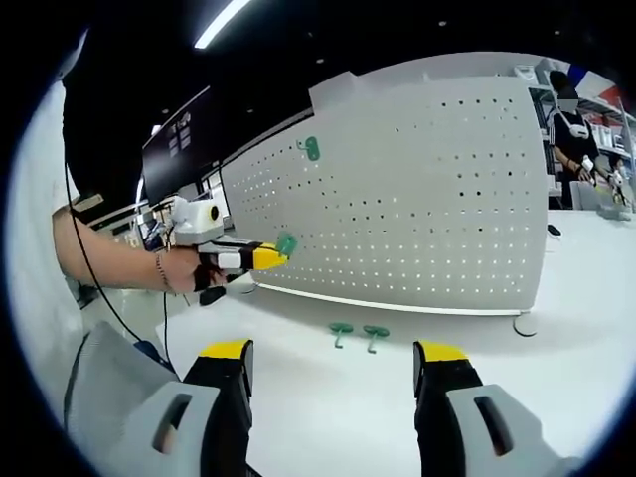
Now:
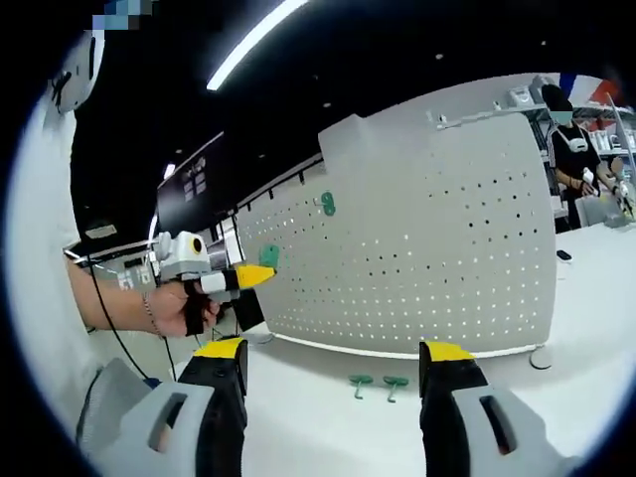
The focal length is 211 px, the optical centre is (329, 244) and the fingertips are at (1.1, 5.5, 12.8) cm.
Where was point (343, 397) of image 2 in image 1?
[323, 346]
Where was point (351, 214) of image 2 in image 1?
[336, 160]
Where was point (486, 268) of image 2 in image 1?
[473, 222]
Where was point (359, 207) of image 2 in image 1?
[344, 152]
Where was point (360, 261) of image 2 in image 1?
[343, 206]
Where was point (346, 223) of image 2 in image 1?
[330, 169]
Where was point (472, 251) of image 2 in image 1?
[460, 203]
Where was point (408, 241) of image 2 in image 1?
[394, 188]
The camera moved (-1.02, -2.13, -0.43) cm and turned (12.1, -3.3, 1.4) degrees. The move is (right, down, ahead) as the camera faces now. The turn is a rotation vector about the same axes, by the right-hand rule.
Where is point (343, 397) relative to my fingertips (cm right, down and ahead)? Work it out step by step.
In image 1: (323, 346)
Lens distortion: too large to triangulate
Estimated depth ≈ 28.6 cm
Right of the camera ≈ 2.3 cm
Down from the camera ≈ 25.8 cm
From the fingertips = (right, down, depth) - fingertips = (2.3, 25.8, 28.6) - (1.1, 5.5, 12.8) = (1.2, 20.3, 15.8) cm
Between the fingers? no
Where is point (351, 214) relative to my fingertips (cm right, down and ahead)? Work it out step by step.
In image 1: (336, 160)
Lens distortion: small
Without the rotation = (336, 160) rotated by (-12.1, 3.3, -1.4) degrees = (346, 208)
Shift in y = 208 - 214 = -6 px, too small to triangulate
Estimated depth ≈ 36.3 cm
Right of the camera = (x - centre x) × depth / focal length = (351 - 329) × 36.3 / 211 = 3.8 cm
Down from the camera = (y - centre y) × depth / focal length = (214 - 244) × 36.3 / 211 = -5.2 cm
From the fingertips = (right, down, depth) - fingertips = (3.8, -5.2, 36.3) - (1.1, 5.5, 12.8) = (2.7, -10.7, 23.5) cm
Between the fingers? no
